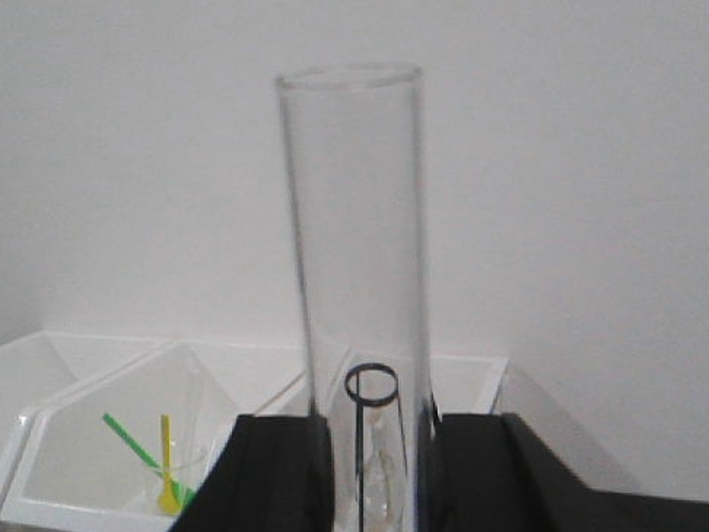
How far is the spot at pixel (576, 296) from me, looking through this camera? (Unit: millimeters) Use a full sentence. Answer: The z-distance from the camera to the spot at pixel (576, 296) is 569 millimeters.
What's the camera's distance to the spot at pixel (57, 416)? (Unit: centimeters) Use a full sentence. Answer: The z-distance from the camera to the spot at pixel (57, 416) is 52.5 centimeters.
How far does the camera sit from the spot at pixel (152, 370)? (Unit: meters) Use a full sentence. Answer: The spot at pixel (152, 370) lies at roughly 0.625 meters from the camera.
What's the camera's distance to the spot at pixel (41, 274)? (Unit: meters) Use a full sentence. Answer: The range from the camera to the spot at pixel (41, 274) is 0.733 meters.
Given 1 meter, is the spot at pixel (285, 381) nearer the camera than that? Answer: Yes.
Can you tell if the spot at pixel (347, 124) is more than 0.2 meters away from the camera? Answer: No.
